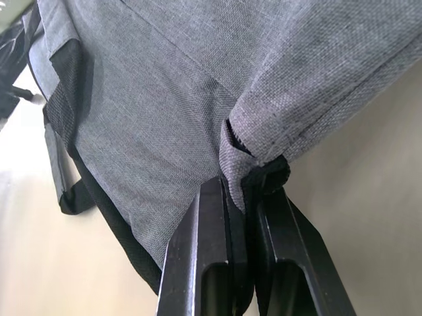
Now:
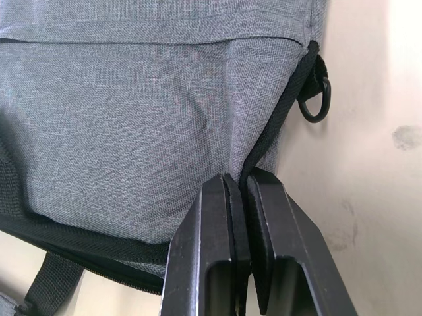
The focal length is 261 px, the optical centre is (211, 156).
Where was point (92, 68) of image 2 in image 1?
out of view
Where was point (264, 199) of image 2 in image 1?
on the gripper
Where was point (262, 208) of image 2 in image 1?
on the gripper
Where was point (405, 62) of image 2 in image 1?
out of view
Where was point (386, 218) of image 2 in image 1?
out of view
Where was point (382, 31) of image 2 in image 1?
out of view
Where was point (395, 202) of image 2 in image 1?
out of view
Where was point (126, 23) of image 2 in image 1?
out of view
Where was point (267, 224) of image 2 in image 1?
on the gripper
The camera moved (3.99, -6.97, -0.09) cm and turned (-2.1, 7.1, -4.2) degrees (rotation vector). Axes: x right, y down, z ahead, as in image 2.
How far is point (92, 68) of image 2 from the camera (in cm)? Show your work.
Same point in image 1: out of view, so can't triangulate
Depth by eye ≈ 11.8 cm
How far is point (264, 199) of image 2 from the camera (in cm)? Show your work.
Same point in image 1: it moves with the camera, so can't triangulate
Depth by eye ≈ 6.8 cm
